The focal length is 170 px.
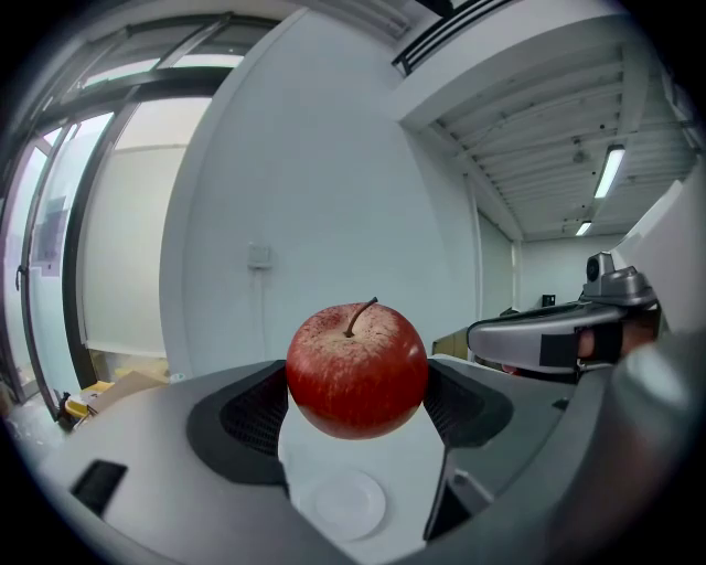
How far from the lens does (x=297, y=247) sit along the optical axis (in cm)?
62.1

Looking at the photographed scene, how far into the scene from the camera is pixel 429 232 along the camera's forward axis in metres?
1.048

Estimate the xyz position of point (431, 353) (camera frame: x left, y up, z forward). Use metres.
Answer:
(-0.547, -0.509, 1.057)

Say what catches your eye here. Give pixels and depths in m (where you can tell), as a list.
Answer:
- apple (356, 371): 0.055 m
- plate (346, 502)

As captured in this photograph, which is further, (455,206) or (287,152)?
(455,206)

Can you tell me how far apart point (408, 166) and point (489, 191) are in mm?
1650

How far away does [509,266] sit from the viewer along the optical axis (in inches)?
118.33

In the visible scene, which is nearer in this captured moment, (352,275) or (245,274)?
(245,274)

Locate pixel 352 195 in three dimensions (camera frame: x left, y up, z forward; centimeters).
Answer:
(0.8, 41.0, 74.3)

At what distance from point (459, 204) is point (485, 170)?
1.008m

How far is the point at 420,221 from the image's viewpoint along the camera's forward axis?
1.002 m

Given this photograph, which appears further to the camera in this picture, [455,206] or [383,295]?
[455,206]

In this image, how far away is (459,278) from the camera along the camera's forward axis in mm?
1270

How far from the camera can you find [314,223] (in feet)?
2.149

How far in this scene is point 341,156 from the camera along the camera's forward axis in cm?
70.9

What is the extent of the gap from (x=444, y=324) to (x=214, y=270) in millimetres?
1381

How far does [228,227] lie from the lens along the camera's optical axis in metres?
0.489

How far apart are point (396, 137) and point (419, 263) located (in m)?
0.889
